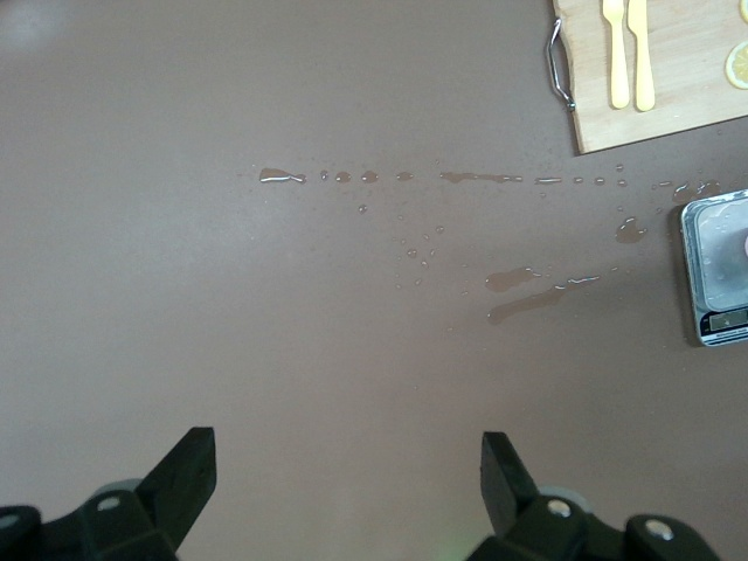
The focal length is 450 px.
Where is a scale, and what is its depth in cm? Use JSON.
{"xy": [715, 221], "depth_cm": 58.2}
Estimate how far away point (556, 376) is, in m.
0.653
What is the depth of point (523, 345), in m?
0.648
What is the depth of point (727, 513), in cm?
67.5
